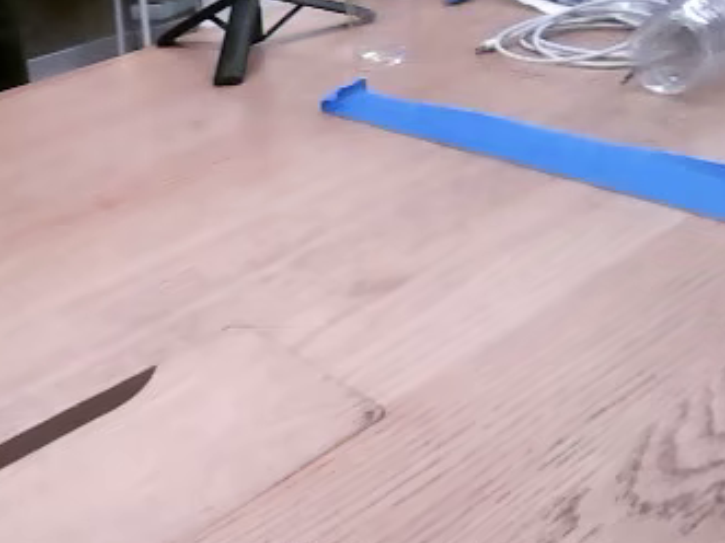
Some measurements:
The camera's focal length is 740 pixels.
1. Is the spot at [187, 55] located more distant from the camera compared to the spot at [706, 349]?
Yep.
